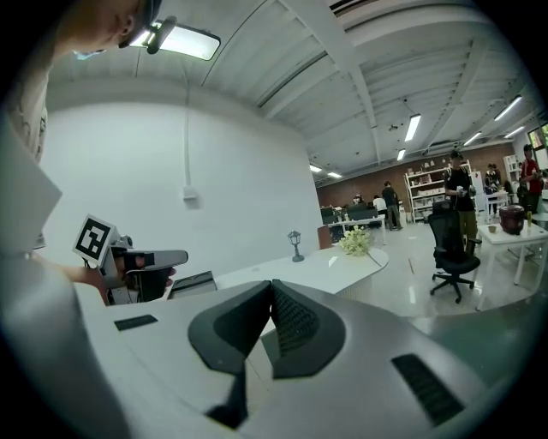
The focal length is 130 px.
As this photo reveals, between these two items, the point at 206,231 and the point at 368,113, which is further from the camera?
the point at 368,113

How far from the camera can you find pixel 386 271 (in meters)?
1.717

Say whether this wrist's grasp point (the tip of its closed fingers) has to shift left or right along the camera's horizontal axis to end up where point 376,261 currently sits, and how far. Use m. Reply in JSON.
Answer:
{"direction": "right", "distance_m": 0.470}

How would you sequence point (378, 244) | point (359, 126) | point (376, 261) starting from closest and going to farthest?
point (376, 261) < point (359, 126) < point (378, 244)

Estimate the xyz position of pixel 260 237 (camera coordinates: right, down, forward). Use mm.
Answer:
(-150, 194, 1248)

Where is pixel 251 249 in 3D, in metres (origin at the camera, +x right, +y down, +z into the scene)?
(-0.226, 0.290, 1.147)

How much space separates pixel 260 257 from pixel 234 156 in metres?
1.023

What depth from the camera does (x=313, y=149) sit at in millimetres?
3240

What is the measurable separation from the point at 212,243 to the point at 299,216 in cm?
120.0

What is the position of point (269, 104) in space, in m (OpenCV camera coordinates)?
(-0.094, -1.569, 1.443)

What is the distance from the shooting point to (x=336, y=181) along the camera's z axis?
5.089m

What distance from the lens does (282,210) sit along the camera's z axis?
5.096 ft

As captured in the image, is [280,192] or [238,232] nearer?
[238,232]

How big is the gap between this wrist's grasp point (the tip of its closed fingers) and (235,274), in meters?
0.728

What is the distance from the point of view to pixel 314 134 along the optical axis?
2.530 metres

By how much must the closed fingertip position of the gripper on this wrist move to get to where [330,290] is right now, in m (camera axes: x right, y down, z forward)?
(0.198, 0.202, 0.298)

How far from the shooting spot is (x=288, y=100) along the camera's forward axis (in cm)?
129.1

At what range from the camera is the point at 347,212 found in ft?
11.943

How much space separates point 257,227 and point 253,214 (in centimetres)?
12.9

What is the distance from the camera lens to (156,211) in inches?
26.17

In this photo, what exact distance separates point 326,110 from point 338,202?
3.828 meters

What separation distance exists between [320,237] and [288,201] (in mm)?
899

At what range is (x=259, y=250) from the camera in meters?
1.213

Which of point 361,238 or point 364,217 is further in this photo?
point 364,217

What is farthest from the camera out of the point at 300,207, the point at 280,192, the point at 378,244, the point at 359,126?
the point at 378,244

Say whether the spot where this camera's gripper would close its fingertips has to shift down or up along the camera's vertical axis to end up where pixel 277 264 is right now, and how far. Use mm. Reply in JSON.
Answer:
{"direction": "down", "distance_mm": 239}

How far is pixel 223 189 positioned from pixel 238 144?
55.9 cm
